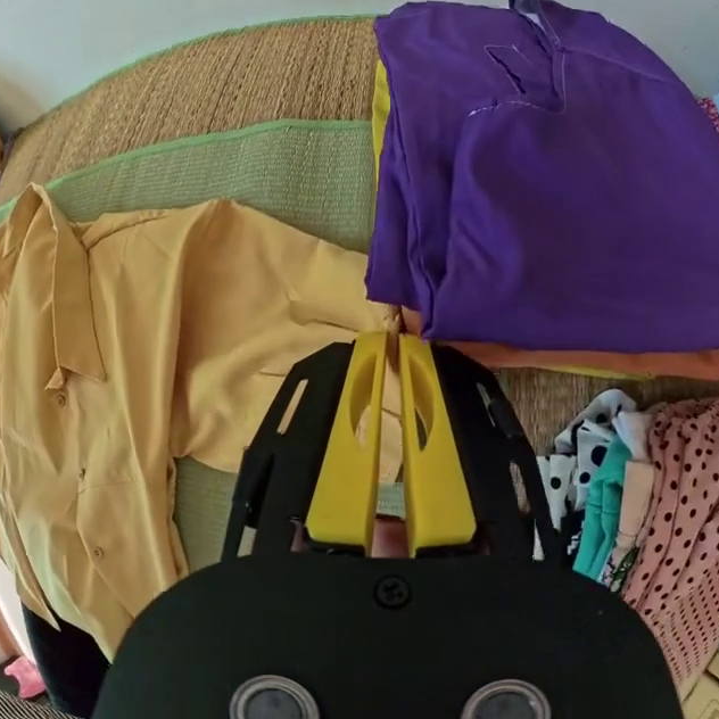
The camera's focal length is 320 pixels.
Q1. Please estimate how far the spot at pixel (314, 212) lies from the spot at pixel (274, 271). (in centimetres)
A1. 7.0

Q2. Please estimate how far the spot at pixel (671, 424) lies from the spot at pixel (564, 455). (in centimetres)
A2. 9.4

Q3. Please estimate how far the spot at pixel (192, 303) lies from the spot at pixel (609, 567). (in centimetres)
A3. 41.0

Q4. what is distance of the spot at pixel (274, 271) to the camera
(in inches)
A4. 10.7

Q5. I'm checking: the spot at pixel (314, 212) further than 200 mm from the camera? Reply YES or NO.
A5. YES

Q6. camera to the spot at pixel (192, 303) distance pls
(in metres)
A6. 0.275

